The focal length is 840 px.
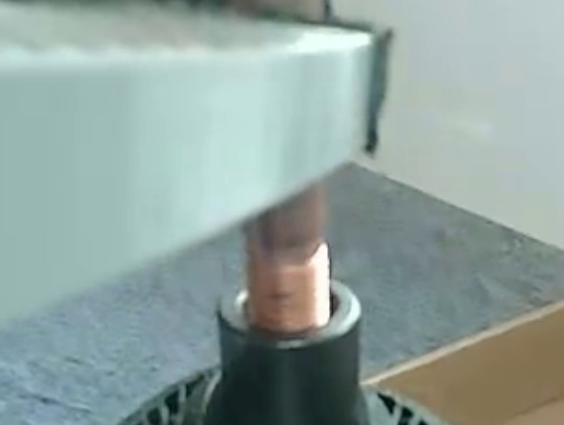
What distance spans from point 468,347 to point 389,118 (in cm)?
27.6

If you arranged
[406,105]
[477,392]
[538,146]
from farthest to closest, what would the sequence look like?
[406,105], [538,146], [477,392]

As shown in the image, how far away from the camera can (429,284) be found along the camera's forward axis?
1.442 feet

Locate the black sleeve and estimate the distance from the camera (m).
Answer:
(282,349), 0.103 m

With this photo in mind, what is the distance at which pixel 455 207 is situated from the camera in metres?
0.528

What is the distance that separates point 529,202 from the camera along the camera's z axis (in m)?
0.499

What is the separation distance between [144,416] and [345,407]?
26 mm

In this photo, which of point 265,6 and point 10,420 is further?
point 10,420

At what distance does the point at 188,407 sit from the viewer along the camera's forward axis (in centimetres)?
11.1

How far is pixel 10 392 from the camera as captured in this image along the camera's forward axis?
33.1 centimetres

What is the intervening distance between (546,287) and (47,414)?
0.267m

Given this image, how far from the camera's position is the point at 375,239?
481 mm

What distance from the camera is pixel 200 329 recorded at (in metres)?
0.383

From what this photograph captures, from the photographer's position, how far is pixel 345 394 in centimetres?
10.8

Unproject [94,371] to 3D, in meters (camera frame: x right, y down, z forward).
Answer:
(-0.077, 0.065, 0.348)

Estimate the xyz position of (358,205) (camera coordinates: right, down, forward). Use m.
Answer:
(0.047, -0.004, 0.518)

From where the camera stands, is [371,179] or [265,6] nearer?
[265,6]

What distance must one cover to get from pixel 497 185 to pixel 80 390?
28.8 centimetres
